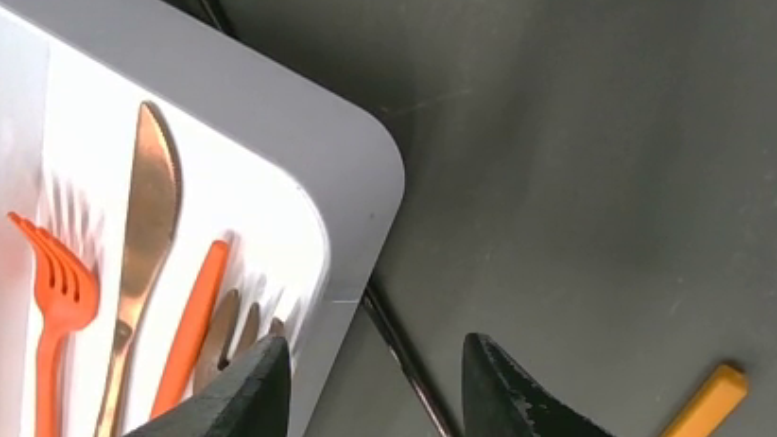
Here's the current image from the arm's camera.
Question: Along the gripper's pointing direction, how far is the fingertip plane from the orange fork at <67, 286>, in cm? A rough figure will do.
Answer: 5 cm.

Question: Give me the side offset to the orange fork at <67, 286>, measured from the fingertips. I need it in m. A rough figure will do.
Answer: Left: 0.09 m.

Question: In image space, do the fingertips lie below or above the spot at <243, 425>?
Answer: Above.

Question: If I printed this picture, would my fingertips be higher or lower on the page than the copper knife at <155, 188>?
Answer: Lower.

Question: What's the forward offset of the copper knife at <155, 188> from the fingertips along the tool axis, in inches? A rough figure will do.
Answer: 2 in.

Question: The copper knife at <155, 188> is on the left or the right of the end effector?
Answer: Left.

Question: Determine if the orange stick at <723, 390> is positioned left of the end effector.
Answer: No.

